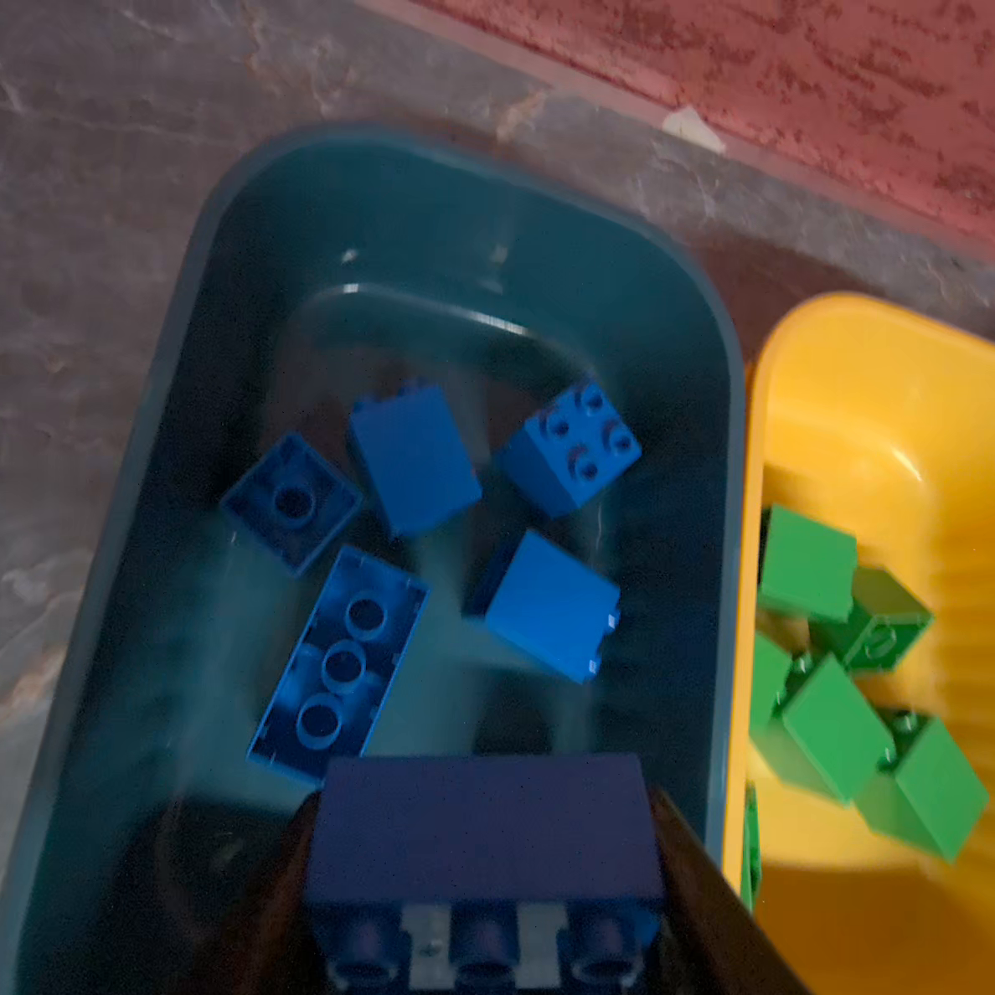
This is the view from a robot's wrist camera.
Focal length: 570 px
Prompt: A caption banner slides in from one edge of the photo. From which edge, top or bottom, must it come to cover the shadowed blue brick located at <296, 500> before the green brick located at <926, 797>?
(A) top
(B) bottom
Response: (A)

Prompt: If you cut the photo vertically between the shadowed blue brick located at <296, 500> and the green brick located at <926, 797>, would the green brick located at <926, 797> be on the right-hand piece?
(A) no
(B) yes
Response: (B)

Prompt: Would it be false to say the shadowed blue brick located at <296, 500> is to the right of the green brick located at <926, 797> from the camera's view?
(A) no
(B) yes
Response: (B)

